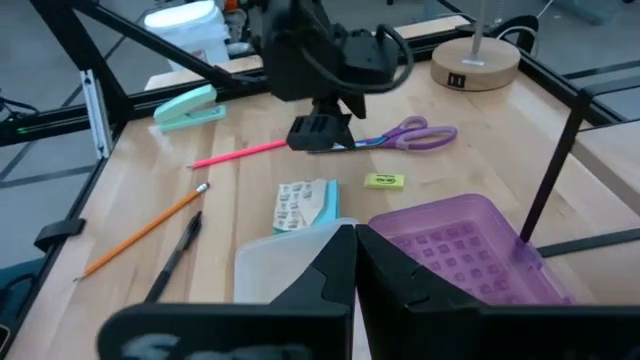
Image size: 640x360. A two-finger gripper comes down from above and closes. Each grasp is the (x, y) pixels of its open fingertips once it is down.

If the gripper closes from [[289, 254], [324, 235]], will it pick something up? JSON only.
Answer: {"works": false, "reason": "too_narrow"}

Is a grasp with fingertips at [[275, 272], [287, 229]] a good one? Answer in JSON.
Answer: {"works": true}

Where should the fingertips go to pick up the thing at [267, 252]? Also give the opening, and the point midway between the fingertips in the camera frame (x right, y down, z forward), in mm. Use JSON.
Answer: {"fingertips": [[269, 232], [298, 297]], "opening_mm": 89, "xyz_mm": [-41, 85, 341]}

